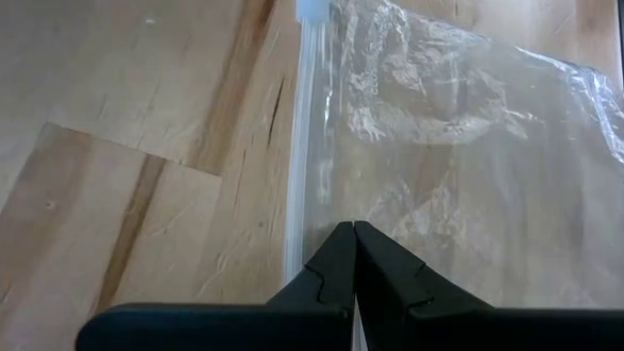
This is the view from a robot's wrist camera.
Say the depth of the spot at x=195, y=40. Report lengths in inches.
4 inches
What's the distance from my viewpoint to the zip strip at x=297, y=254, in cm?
10 centimetres
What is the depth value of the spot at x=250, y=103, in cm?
10 centimetres
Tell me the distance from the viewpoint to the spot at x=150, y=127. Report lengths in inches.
3 inches
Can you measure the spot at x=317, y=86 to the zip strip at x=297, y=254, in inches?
2 inches
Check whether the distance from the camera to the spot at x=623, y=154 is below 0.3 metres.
yes
